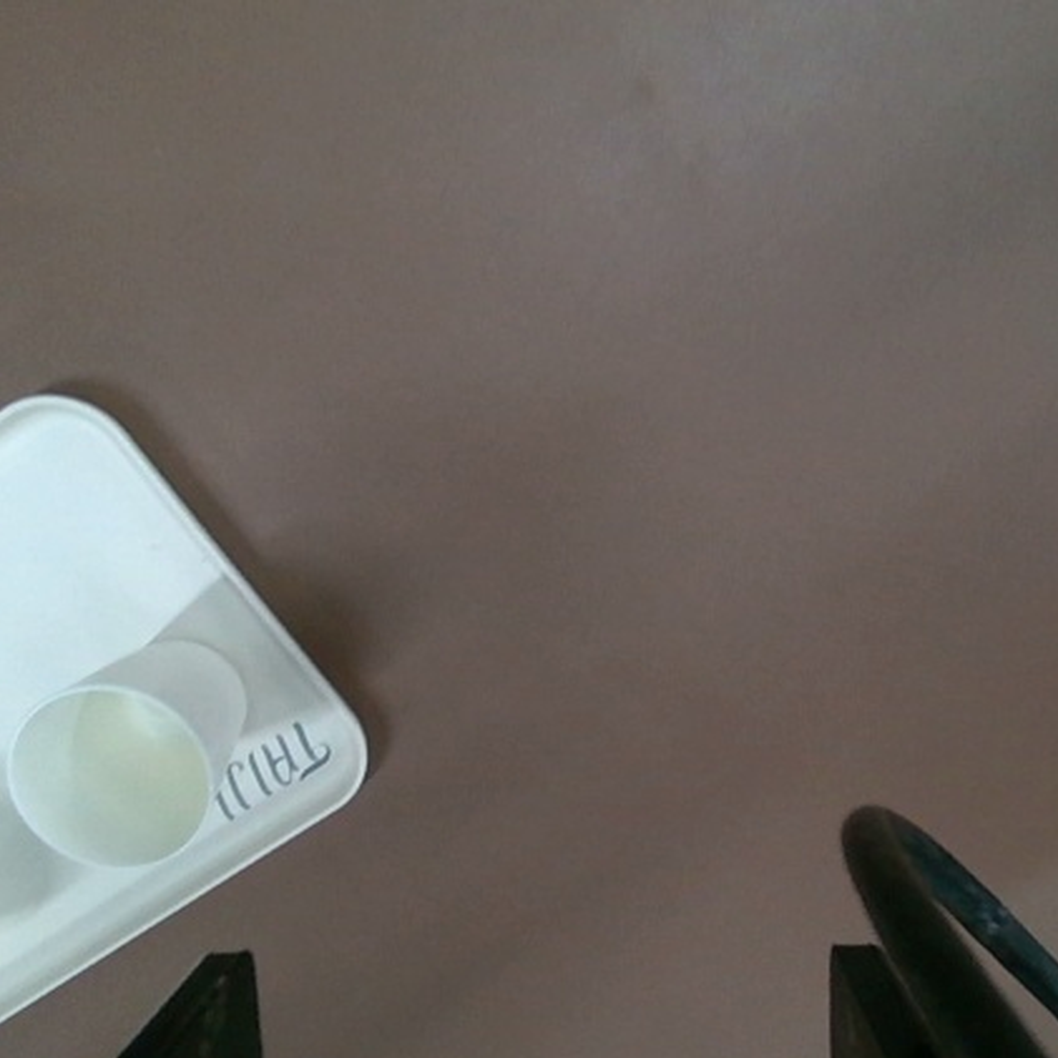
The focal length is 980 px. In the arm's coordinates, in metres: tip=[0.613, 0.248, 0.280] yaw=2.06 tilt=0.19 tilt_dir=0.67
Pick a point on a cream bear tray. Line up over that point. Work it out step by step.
Cream bear tray: at (33, 554)
Spot straight below the gripper: (552, 551)
Gap right in the picture ~ -0.223 m
Gap up in the picture ~ 0.005 m
Picture right, in the arm's axes = (cos(yaw), sin(yaw)) = (cos(2.06), sin(2.06)) = (-0.470, 0.883)
Picture up, in the arm's axes = (-sin(yaw), cos(yaw)) = (-0.883, -0.470)
Move = gap right * picture right + gap up * picture up = -0.223 * (-0.470, 0.883) + 0.005 * (-0.883, -0.470) = (0.100, -0.199) m
Target = tip + move = (0.613, 0.248) + (0.100, -0.199) = (0.713, 0.049) m
Length of the move = sqrt(0.100**2 + (-0.199)**2) = 0.223 m
Lined up before the move (within 0.02 m)? 0.223 >= 0.02, so no
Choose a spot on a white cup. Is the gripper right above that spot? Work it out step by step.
White cup: at (116, 760)
Spot straight below the gripper: (552, 551)
Gap right in the picture ~ -0.181 m
Gap up in the picture ~ -0.072 m
Picture right, in the arm's axes = (cos(yaw), sin(yaw)) = (cos(2.06), sin(2.06)) = (-0.470, 0.883)
Picture up, in the arm's axes = (-sin(yaw), cos(yaw)) = (-0.883, -0.470)
Move = gap right * picture right + gap up * picture up = -0.181 * (-0.470, 0.883) + (-0.072) * (-0.883, -0.470) = (0.149, -0.126) m
Target = tip + move = (0.613, 0.248) + (0.149, -0.126) = (0.762, 0.122) m
Length of the move = sqrt(0.149**2 + (-0.126)**2) = 0.195 m
Lined up (within 0.02 m)? 0.195 >= 0.02, so no
